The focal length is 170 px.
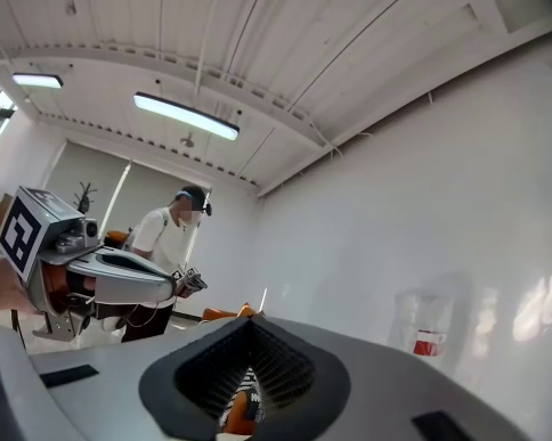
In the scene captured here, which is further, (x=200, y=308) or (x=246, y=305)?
(x=200, y=308)

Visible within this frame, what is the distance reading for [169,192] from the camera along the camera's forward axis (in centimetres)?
276.2

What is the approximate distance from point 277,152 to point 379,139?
129.5cm

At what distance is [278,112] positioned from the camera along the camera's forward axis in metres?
1.624

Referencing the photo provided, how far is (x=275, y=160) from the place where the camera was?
250.2 centimetres

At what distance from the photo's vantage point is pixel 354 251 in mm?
1286

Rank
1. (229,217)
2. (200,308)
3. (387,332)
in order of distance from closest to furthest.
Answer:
(387,332), (200,308), (229,217)

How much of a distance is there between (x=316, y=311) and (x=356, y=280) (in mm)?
438

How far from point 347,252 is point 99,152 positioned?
4254mm

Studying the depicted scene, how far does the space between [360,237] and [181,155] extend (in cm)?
305.4

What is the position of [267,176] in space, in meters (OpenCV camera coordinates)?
(-0.139, -0.776, 2.959)

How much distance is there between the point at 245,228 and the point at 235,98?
221.1cm

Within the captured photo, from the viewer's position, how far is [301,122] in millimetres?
1739

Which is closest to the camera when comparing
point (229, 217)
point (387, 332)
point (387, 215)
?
point (387, 332)

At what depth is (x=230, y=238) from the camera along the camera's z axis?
3.021 m

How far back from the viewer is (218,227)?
9.782 feet

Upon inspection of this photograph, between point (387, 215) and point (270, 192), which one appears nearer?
point (387, 215)

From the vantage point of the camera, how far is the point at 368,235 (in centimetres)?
122.5

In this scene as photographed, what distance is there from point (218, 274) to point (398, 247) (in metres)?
2.636

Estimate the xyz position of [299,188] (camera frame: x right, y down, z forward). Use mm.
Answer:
(329, -444, 2398)

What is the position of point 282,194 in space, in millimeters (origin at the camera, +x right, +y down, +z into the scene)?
(106, -425, 2787)

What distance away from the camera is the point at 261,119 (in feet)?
5.250

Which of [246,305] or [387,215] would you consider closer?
[387,215]
